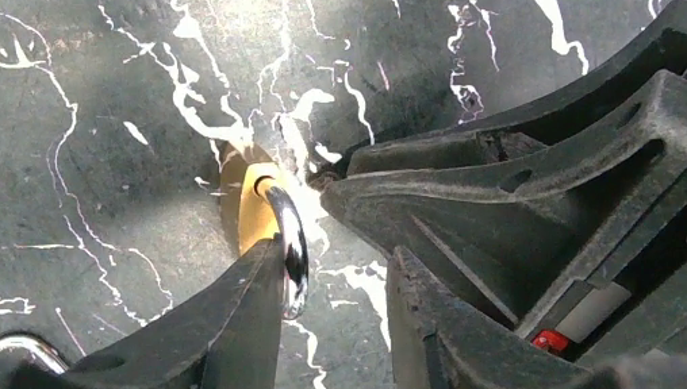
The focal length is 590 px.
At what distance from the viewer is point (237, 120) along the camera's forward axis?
8.17 inches

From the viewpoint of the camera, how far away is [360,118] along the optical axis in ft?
0.730

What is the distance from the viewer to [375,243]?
199 mm

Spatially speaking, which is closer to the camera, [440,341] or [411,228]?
[440,341]

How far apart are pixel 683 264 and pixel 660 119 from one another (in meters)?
0.032

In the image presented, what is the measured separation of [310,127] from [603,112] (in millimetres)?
101

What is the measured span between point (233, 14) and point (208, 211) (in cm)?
7.0

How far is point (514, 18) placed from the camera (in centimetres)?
23.2

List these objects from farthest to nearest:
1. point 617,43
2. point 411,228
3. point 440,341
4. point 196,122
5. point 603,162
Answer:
point 617,43
point 196,122
point 411,228
point 603,162
point 440,341

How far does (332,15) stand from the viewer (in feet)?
0.682

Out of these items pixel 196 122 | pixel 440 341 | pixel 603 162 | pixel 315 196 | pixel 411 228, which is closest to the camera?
pixel 440 341

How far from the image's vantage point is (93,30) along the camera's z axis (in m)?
0.185

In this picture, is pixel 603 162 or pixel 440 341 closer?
pixel 440 341

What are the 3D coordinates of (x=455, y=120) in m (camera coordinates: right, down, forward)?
(0.045, -0.030, 0.236)

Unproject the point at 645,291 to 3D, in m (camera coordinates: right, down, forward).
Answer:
(0.069, 0.022, 0.135)

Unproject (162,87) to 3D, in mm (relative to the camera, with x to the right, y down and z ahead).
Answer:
(-61, -36, 196)

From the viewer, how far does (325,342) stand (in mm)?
245

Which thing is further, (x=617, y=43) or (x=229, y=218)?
(x=617, y=43)

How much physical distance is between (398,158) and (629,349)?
9.4cm

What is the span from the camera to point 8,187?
18.9cm

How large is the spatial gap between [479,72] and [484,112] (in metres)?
0.017

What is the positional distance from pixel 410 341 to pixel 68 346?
0.160 m

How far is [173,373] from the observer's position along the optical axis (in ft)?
0.208
